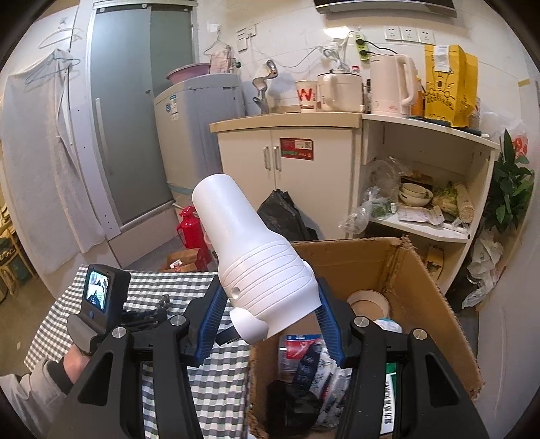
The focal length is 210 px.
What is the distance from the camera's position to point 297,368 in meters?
0.227

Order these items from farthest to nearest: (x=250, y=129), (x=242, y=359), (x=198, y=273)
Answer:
(x=250, y=129) → (x=198, y=273) → (x=242, y=359)

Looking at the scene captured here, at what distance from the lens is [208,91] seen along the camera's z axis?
0.936 m

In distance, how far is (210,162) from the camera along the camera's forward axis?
109.3cm

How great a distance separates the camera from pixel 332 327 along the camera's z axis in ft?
0.261

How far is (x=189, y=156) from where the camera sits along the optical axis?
1.025 metres

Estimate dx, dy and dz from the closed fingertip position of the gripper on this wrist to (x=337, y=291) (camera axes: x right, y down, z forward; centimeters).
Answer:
(12.2, 8.0, 22.4)

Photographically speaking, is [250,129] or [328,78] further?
[250,129]

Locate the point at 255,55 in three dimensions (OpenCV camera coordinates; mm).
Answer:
(-94, -1111, 1012)

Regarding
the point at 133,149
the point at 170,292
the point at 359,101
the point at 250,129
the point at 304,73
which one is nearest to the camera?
the point at 170,292

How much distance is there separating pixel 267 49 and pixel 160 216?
138.6 cm

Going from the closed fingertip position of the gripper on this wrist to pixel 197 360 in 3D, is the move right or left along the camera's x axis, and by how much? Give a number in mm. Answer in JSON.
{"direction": "left", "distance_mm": 28}

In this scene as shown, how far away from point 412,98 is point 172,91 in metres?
1.096

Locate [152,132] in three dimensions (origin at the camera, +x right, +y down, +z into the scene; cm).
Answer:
(-81.6, -65.7, 118.2)

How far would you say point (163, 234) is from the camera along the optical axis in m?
1.472

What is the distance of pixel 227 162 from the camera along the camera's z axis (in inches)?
39.90

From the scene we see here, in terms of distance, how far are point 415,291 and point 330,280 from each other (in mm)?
149

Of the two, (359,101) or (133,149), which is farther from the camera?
(133,149)

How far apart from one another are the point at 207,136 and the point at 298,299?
113.0cm

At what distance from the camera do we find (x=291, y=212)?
2.544 ft

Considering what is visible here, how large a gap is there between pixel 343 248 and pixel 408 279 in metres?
0.123

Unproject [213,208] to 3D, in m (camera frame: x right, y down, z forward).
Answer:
(-0.033, -0.011, 0.120)

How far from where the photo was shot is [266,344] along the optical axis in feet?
0.689

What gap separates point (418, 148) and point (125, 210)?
178.0 centimetres

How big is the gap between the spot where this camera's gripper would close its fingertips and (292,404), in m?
0.182

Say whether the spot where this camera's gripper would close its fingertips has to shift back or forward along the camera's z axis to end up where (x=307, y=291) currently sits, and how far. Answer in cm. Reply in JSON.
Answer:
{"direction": "back", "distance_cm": 3.5}
